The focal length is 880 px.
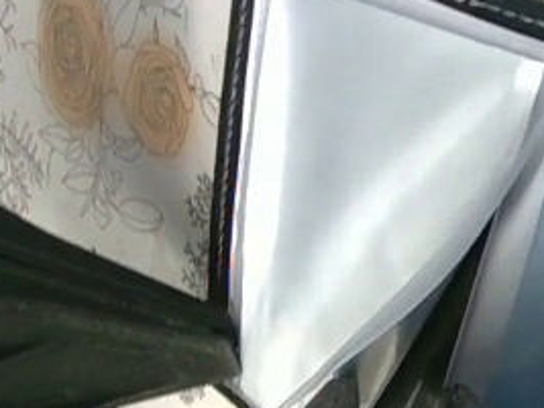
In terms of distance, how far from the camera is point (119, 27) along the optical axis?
0.745ft

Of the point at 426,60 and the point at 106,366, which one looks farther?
the point at 106,366

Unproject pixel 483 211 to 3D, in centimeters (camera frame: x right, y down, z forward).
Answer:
(3.4, 0.1, 13.7)

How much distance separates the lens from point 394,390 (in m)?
0.159

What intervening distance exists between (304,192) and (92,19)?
0.303 feet

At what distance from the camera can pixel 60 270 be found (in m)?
0.181

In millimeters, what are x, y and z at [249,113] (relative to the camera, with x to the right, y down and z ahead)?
(-4, -18, 183)

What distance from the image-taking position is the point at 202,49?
0.659 ft

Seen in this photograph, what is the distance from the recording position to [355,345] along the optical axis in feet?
0.534

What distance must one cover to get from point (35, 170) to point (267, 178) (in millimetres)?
115

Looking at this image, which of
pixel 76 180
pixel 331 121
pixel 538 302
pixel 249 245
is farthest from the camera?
pixel 76 180

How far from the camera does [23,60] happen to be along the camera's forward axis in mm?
268

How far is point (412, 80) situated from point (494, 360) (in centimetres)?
4.9

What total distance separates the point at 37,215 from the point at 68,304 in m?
0.104

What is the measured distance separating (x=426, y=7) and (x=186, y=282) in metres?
0.098

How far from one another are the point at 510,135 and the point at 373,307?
0.141 ft

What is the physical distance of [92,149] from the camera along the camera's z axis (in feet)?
0.801

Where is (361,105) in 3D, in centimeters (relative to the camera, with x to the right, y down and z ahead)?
(1.6, -1.7, 15.9)

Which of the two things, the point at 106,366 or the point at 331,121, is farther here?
the point at 106,366

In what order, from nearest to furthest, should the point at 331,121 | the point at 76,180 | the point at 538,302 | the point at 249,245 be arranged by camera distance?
the point at 538,302 < the point at 331,121 < the point at 249,245 < the point at 76,180

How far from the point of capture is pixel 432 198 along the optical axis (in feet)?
0.481

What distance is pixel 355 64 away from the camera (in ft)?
0.521

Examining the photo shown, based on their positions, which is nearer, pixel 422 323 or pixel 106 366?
pixel 422 323
